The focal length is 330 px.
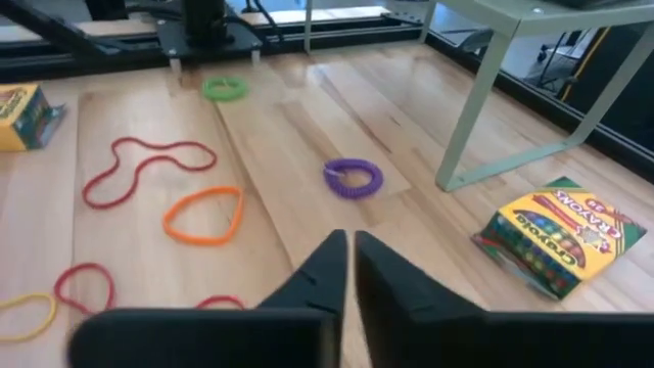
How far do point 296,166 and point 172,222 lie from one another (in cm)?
12.0

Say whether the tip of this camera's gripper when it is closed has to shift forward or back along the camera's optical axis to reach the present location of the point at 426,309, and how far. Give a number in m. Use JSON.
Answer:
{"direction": "back", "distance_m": 0.051}

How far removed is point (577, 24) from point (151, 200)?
34.7cm

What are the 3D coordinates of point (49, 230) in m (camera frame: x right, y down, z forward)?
(-0.200, 0.032, 0.240)

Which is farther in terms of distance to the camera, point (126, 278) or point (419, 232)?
point (419, 232)

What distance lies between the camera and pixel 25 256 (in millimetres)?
224

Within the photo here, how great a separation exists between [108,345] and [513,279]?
27.4cm

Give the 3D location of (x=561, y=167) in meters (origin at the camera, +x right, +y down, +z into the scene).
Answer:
(0.258, -0.021, 0.357)

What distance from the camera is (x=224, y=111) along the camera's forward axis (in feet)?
1.217

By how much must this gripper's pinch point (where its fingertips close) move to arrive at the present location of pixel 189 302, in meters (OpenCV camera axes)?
(-0.097, 0.056, 0.103)

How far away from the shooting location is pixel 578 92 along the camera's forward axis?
1.939 meters

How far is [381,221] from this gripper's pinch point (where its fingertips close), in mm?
172

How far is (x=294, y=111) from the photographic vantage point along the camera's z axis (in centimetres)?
38.5

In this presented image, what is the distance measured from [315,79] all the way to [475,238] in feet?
0.959

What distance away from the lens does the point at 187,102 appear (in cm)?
37.8

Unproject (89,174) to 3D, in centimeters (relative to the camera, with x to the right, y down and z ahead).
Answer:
(-20.2, -1.1, 28.4)

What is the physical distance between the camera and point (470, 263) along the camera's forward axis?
0.255 meters

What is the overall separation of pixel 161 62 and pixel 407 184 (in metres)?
0.348

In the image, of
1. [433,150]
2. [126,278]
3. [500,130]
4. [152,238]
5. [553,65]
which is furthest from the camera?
[553,65]

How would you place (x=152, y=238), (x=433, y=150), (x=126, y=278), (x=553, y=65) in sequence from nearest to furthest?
(x=126, y=278), (x=152, y=238), (x=433, y=150), (x=553, y=65)

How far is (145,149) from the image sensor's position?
0.313m

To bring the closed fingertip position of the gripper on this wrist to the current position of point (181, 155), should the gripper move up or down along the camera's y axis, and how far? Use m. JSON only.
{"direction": "up", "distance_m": 0.048}

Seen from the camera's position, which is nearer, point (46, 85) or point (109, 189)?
point (109, 189)

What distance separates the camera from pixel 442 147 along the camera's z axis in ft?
1.188

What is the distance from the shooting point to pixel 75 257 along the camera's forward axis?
0.227 meters

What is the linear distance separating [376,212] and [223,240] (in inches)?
4.98

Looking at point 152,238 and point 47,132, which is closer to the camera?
point 152,238
